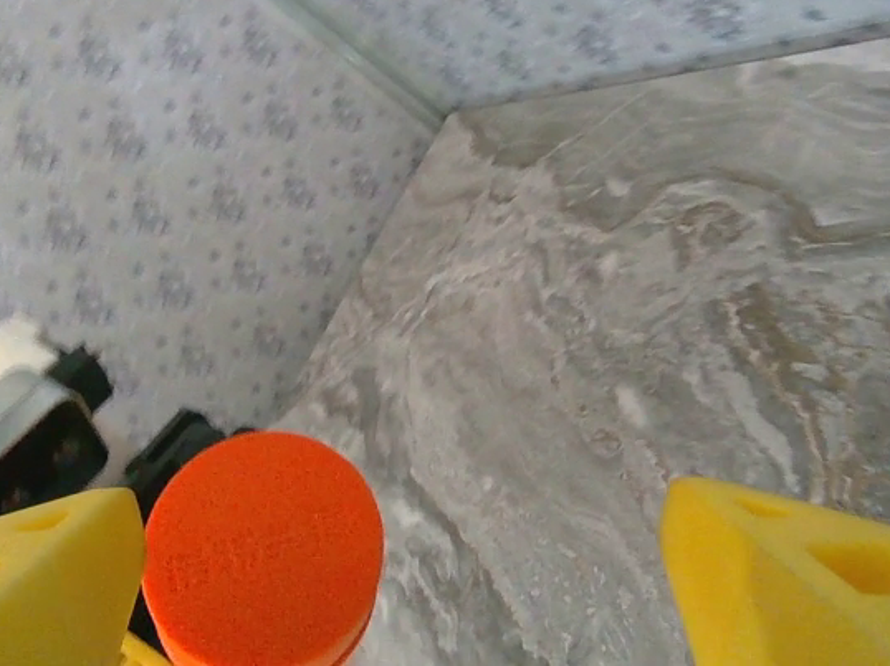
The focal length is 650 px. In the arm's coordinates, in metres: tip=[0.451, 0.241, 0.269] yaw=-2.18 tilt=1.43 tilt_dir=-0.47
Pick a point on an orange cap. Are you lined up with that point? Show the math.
Orange cap: at (265, 537)
Spot straight below the gripper: below the picture
Gap right in the picture ≈ -0.051 m
Gap up in the picture ≈ 0.022 m
Picture right, in the arm's axes = (cos(yaw), sin(yaw)) = (cos(-2.18), sin(-2.18)) = (-0.572, -0.820)
Picture up, in the arm's axes = (-sin(yaw), cos(yaw)) = (0.820, -0.572)
Move = gap right × picture right + gap up × picture up = -0.051 × (-0.572, -0.820) + 0.022 × (0.820, -0.572) = (0.047, 0.029) m
Target = tip + move = (0.451, 0.241) + (0.047, 0.029) = (0.498, 0.270) m
Length of the move = √(0.047² + 0.029²) = 0.055 m
Lined up (within 0.02 m)? 0.055 ≥ 0.02, so no
